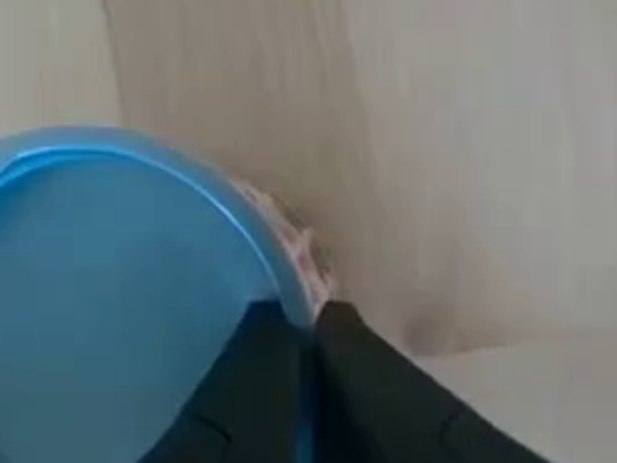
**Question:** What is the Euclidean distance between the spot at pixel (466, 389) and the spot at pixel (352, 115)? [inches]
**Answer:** 2.2 inches.

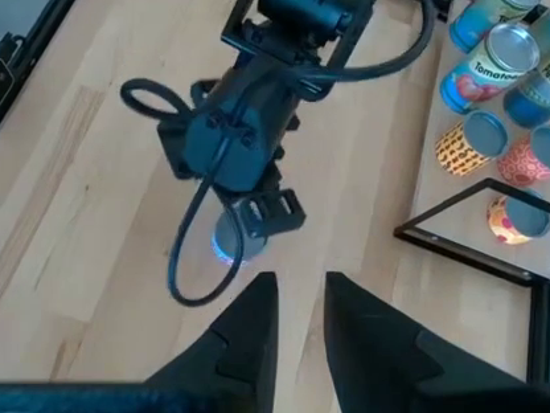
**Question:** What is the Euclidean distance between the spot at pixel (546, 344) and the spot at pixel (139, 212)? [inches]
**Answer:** 21.0 inches.

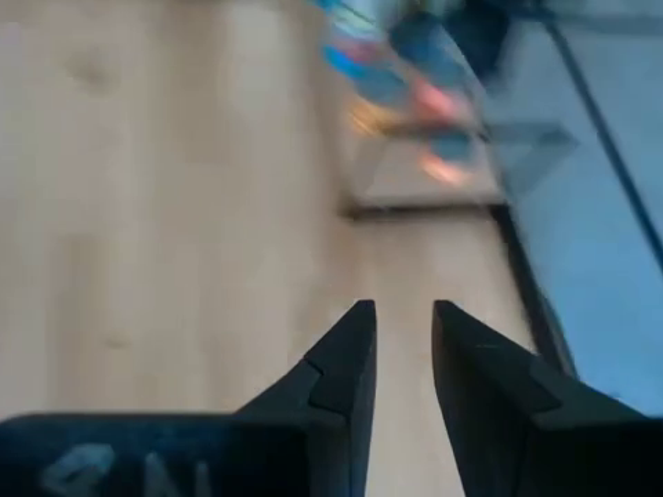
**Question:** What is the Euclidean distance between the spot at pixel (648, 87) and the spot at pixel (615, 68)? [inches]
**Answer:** 7.3 inches.

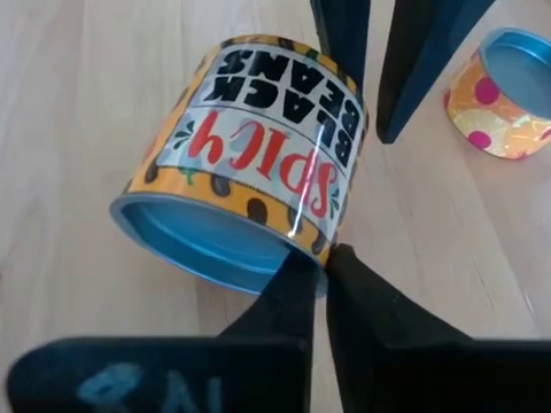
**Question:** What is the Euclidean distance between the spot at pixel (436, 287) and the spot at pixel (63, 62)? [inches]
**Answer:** 7.8 inches.

